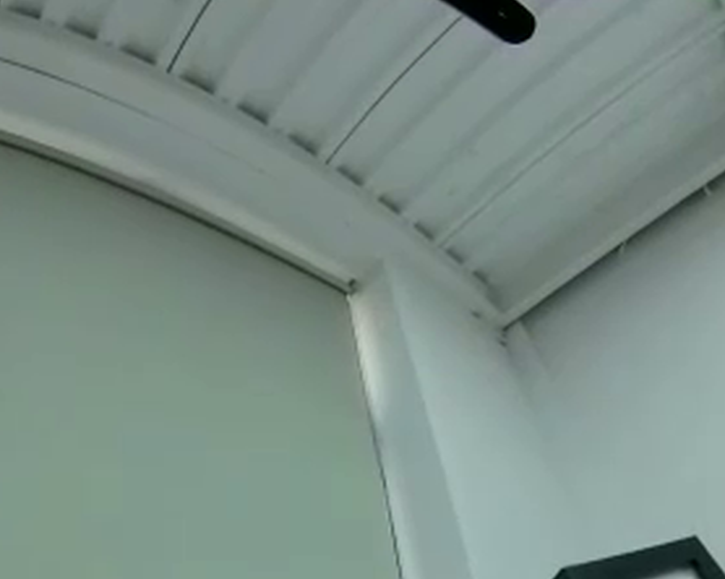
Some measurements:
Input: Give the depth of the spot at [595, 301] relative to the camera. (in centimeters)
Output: It's roughly 191.1cm from the lens.
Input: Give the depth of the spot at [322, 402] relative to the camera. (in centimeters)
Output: It's roughly 117.3cm from the lens.
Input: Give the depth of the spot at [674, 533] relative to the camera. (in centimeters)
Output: It's roughly 108.1cm from the lens.
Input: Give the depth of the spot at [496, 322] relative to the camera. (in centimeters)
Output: It's roughly 215.9cm from the lens.
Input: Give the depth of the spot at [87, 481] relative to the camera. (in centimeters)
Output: It's roughly 60.0cm from the lens.
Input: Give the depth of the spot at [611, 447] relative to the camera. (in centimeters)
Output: It's roughly 146.4cm from the lens.
